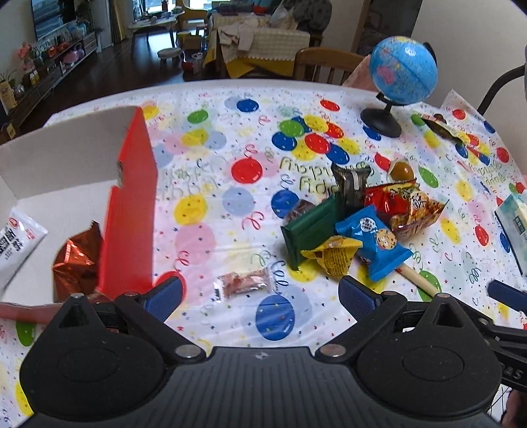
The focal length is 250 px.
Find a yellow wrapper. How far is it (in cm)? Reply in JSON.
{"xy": [336, 257], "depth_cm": 23.6}
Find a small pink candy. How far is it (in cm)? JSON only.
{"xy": [245, 283], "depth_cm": 23.2}
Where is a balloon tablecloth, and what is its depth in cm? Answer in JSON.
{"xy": [211, 158], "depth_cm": 33.8}
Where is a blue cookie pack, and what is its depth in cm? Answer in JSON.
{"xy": [375, 244], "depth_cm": 24.4}
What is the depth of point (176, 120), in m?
0.39
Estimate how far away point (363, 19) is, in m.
1.42
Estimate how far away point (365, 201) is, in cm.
30.0
